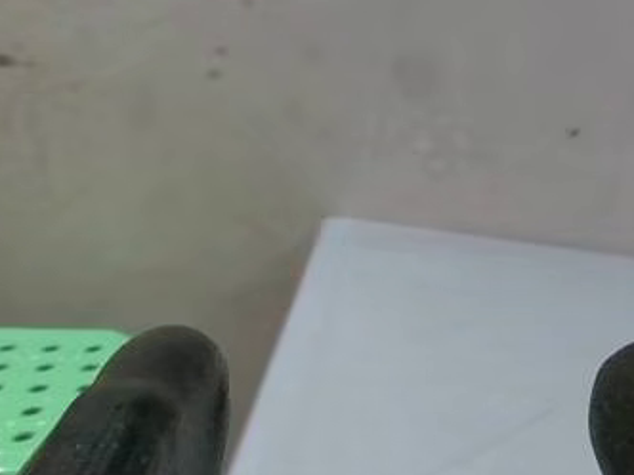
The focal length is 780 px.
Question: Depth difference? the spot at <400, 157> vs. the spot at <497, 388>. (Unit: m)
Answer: about 0.408 metres

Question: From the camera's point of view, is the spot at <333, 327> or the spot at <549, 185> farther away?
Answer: the spot at <549, 185>

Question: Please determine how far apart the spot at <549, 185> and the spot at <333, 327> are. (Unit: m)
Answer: about 0.436 metres

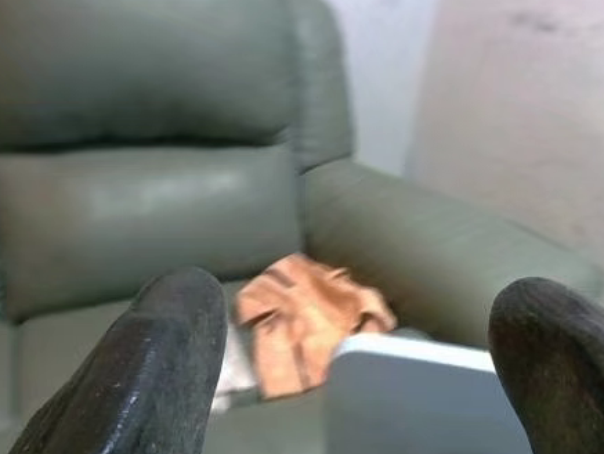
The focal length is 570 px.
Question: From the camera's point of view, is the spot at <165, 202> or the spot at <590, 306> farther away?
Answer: the spot at <165, 202>

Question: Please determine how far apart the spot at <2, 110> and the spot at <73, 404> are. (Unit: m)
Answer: about 0.926 metres

